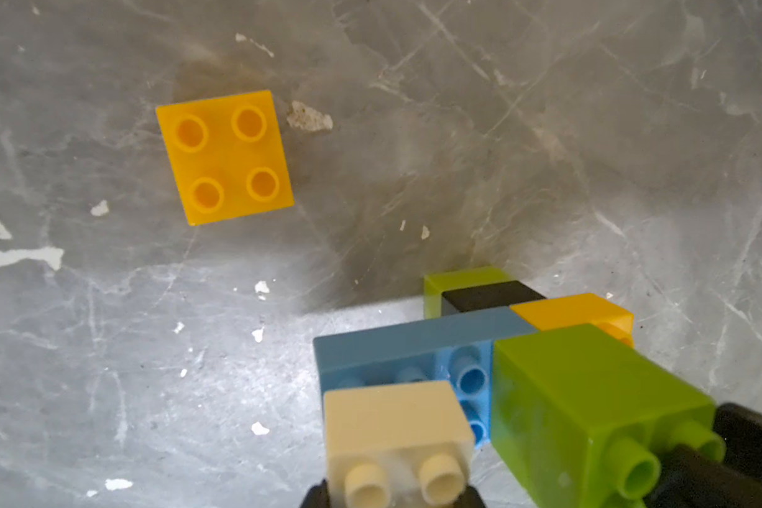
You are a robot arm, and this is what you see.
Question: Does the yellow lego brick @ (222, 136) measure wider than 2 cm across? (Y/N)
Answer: Y

